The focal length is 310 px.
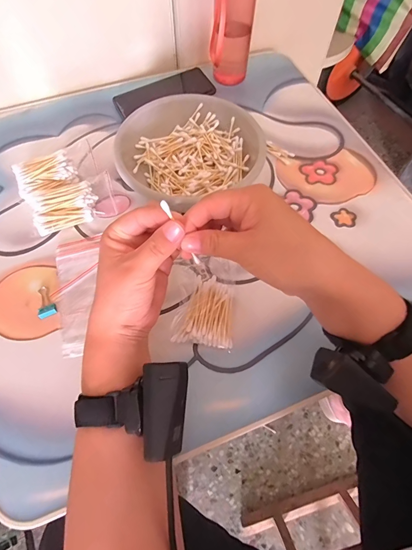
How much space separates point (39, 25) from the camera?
476 millimetres

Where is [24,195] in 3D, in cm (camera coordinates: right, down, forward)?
(-24.5, -10.7, 41.7)

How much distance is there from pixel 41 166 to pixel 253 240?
34.9cm

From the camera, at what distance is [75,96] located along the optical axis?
1.795 feet

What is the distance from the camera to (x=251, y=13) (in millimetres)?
483

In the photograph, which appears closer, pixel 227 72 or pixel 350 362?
pixel 350 362

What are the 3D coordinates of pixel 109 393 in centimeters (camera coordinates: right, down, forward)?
(-7.7, 9.5, 24.7)

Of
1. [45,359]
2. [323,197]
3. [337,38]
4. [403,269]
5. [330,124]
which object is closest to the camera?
[45,359]

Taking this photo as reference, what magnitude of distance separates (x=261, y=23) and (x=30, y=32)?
43.0cm

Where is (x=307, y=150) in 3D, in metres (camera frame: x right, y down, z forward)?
(0.160, -0.197, 0.488)

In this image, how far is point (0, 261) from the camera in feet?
1.266

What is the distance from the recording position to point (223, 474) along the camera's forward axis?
74.0 cm

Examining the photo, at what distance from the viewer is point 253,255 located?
231 millimetres

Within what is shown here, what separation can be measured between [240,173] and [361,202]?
180 mm

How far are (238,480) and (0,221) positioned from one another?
29.00 inches

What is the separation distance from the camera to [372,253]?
0.407 meters

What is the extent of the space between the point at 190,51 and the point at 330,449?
91.8cm

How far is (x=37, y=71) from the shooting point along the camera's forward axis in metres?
0.504

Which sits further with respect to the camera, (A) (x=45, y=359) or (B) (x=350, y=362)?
(A) (x=45, y=359)

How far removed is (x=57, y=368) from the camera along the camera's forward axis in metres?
0.326

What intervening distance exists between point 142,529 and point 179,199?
0.990 feet

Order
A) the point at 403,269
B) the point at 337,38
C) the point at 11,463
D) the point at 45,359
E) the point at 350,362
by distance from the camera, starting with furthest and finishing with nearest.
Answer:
1. the point at 337,38
2. the point at 403,269
3. the point at 45,359
4. the point at 11,463
5. the point at 350,362

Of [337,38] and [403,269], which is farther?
[337,38]
